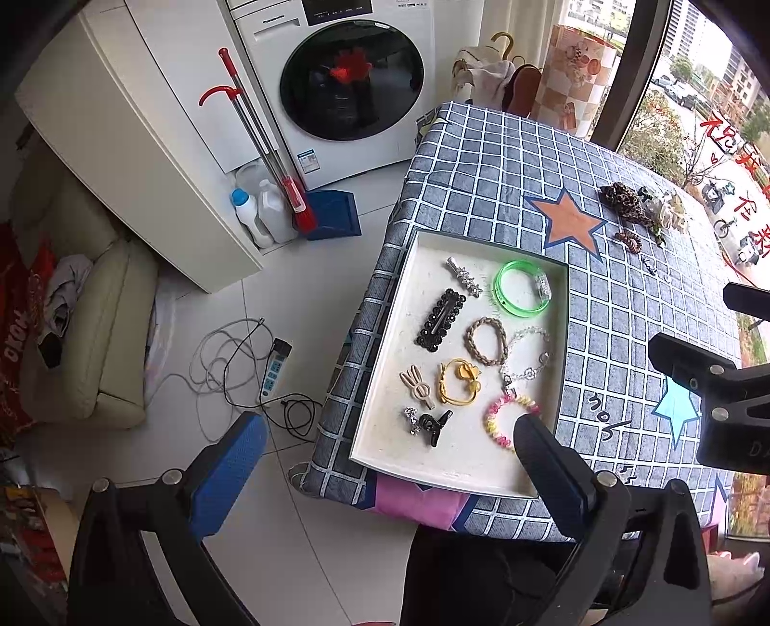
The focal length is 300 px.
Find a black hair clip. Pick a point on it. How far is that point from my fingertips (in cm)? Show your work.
Where the fingertips would meet: at (387, 406), depth ≈ 13.1 cm
Black hair clip: at (447, 307), depth ≈ 35.6 cm
Forward = object depth - fingertip depth = 35.6 - 13.1 = 22.5 cm
Right of the fingertips ≈ 7.3 cm
Down from the fingertips ≈ -6.1 cm
Distance = sqrt(forward^2 + right^2 + down^2) = sqrt(22.5^2 + 7.3^2 + (-6.1)^2) = 24.4 cm
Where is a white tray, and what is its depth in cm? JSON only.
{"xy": [466, 462], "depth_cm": 30.2}
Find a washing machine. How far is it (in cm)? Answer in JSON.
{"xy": [335, 107], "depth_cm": 80.5}
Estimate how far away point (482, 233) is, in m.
0.402
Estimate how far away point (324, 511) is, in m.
0.790
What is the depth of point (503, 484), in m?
0.288
